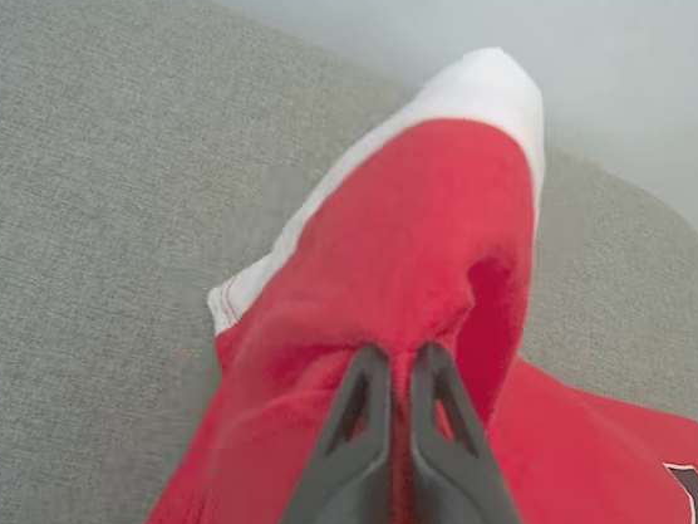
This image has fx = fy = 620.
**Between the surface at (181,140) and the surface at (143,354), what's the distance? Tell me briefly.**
Just about 0.107 m.

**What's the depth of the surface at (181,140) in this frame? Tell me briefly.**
Estimated at 0.297 m.

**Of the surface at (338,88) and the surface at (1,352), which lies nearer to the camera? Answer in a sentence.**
The surface at (1,352) is the nearer one.

